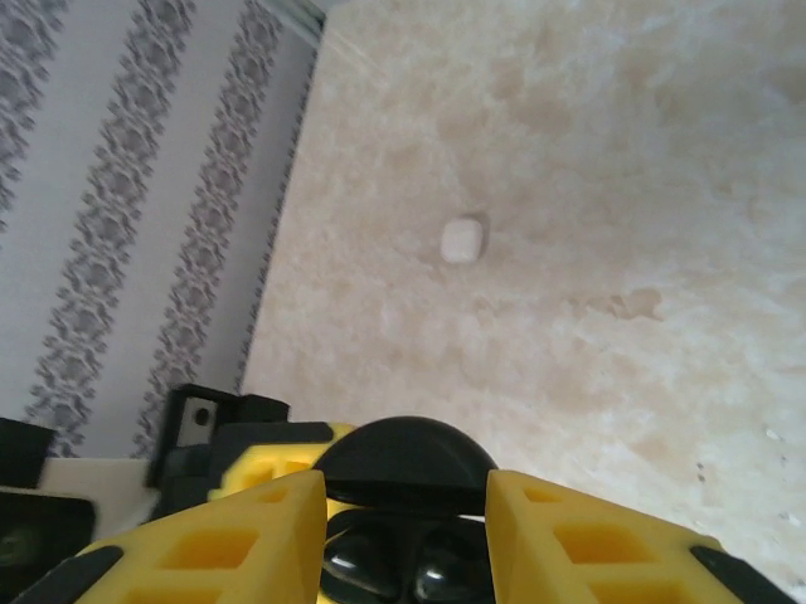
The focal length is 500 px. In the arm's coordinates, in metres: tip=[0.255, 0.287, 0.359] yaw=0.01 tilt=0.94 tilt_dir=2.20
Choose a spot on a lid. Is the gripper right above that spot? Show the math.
Lid: pixel (403, 457)
Going straight down, the gripper lands at: (422, 492)
Gap right in the picture ≈ -0.004 m
Gap up in the picture ≈ 0.006 m
Picture right, in the arm's axes = (cos(yaw), sin(yaw)) = (cos(0.01), sin(0.01)) = (1.000, 0.010)
Picture up, in the arm's axes = (-sin(yaw), cos(yaw)) = (-0.010, 1.000)
Move = gap right × picture right + gap up × picture up = -0.004 × (1.000, 0.010) + 0.006 × (-0.010, 1.000) = (-0.004, 0.006) m
Target = tip + move = (0.255, 0.287) + (-0.004, 0.006) = (0.251, 0.293) m
Length of the move = √((-0.004)² + 0.006²) = 0.007 m
Lined up (within 0.02 m)? 0.007 < 0.02, so yes
